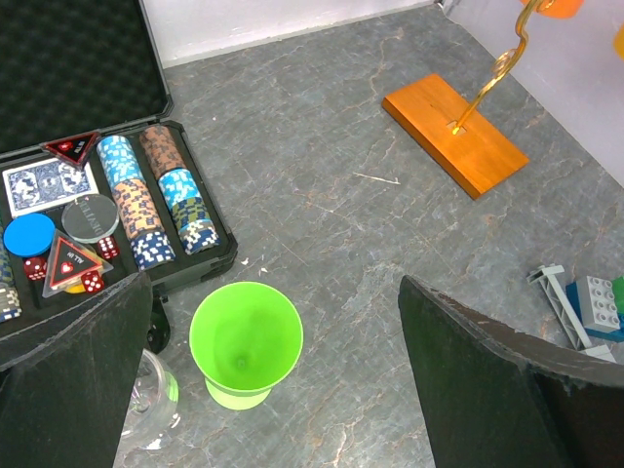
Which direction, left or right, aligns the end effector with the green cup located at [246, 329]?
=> Left.
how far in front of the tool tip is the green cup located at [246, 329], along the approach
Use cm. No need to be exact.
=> 10 cm.
